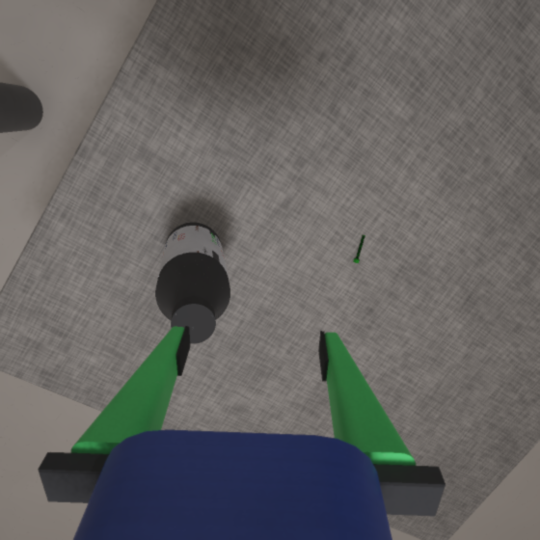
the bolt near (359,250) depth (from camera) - 47.9 centimetres.
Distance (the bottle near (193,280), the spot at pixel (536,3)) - 43.2 centimetres.
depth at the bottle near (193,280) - 31.6 centimetres.
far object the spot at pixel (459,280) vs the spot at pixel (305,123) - The spot at pixel (459,280).
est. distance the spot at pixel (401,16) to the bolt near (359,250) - 23.0 centimetres.
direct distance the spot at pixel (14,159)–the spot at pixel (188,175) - 71.7 centimetres.
